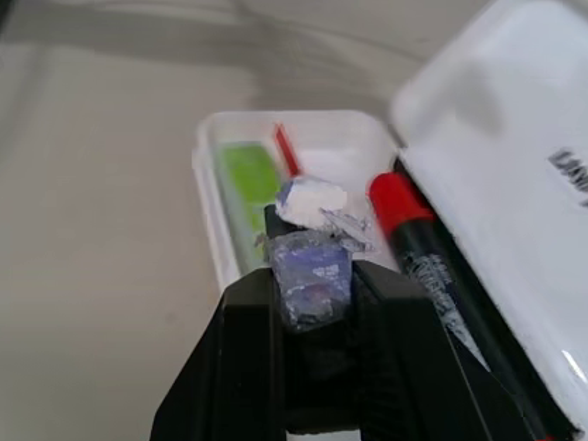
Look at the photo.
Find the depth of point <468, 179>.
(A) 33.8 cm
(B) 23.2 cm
(B) 23.2 cm

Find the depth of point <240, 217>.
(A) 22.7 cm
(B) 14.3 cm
(A) 22.7 cm

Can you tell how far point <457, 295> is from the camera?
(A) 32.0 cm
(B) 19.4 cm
(B) 19.4 cm

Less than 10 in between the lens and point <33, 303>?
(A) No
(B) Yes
(B) Yes

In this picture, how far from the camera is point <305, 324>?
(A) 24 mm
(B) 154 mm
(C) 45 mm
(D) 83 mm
(D) 83 mm

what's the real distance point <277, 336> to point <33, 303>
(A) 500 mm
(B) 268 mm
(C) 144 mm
(C) 144 mm

